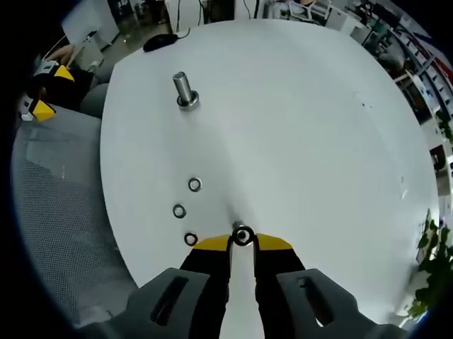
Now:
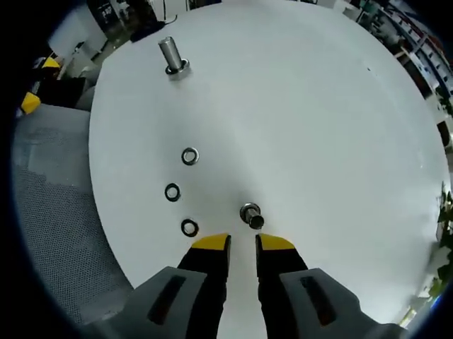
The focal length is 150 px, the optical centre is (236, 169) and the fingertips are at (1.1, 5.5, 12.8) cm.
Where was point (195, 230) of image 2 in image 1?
[195, 240]
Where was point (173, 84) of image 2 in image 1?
[183, 114]
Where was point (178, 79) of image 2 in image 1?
[187, 110]
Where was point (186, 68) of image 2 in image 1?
[196, 102]
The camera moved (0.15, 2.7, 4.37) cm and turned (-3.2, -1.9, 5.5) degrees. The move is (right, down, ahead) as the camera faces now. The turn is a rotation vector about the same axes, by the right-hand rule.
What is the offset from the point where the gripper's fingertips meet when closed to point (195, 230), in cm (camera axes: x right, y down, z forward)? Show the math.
In image 1: (195, 240)
Lens distortion: too large to triangulate
Depth ≈ 13.5 cm
Right of the camera ≈ -4.1 cm
Down from the camera ≈ 6.0 cm
From the fingertips = (right, down, depth) - fingertips = (-4.1, 6.0, 13.5) - (1.1, 5.5, 12.8) = (-5.2, 0.5, 0.7) cm
Would the fingertips close on that exact spot? no
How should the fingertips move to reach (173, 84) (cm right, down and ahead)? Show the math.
In image 1: (183, 114)
Lens distortion: too large to triangulate
Depth ≈ 17.3 cm
Right of the camera ≈ -8.8 cm
Down from the camera ≈ -12.0 cm
From the fingertips = (right, down, depth) - fingertips = (-8.8, -12.0, 17.3) - (1.1, 5.5, 12.8) = (-9.9, -17.5, 4.5) cm
Would the fingertips close on that exact spot? no
